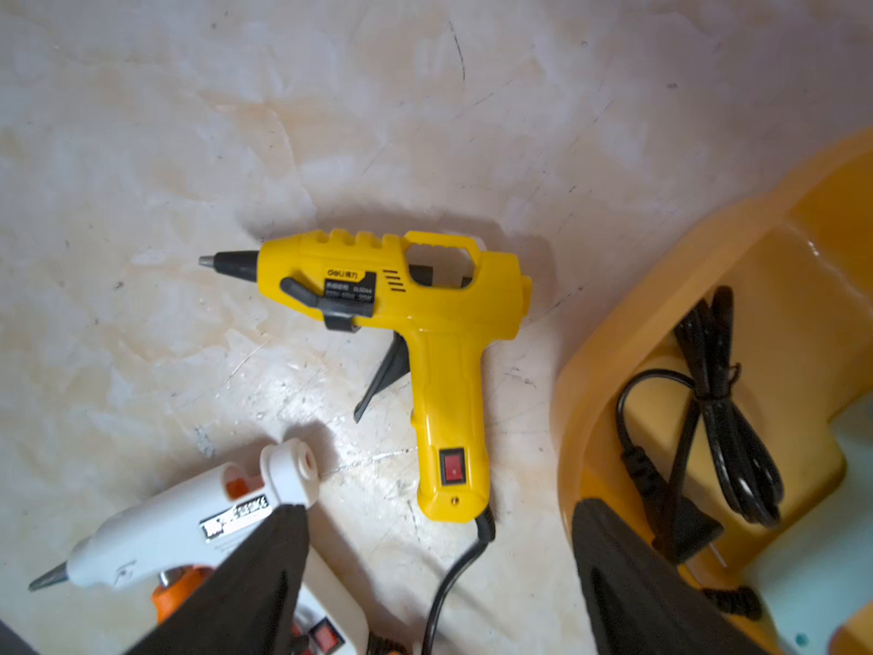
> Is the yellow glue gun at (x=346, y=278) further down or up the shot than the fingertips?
up
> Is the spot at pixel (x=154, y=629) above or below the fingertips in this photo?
below
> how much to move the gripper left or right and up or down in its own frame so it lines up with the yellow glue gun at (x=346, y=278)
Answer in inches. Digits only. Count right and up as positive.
[-1.4, 1.5]
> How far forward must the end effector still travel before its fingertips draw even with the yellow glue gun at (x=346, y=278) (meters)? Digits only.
0.077
